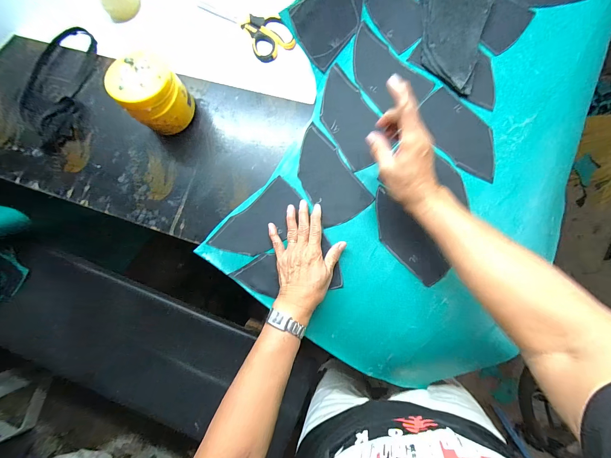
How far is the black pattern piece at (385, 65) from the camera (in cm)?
46.1
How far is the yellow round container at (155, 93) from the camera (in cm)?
42.3
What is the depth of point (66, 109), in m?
0.448
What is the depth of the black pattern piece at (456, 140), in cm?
44.6
